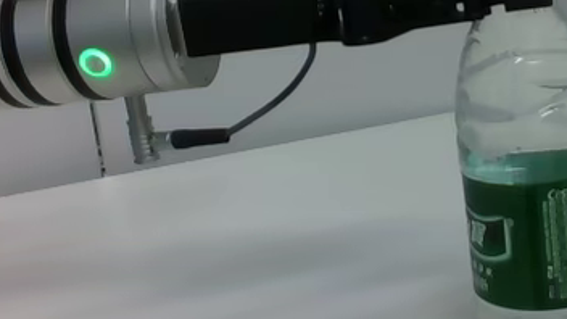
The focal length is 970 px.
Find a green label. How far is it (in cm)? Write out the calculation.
Position in the image: (540, 237)
Edge pixels: (535, 184), (546, 307)
Apparent size = sqrt((546 - 535)^2 + (307 - 184)^2) = 123 px
True size ≈ 4.9 cm
Depth = focal length * true size / apparent size = 970 * 4.9 / 123 = 38.6 cm
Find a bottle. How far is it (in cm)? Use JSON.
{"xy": [530, 116], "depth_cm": 37.0}
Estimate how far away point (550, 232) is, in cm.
37.4
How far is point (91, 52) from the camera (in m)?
0.383
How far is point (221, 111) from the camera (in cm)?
79.5
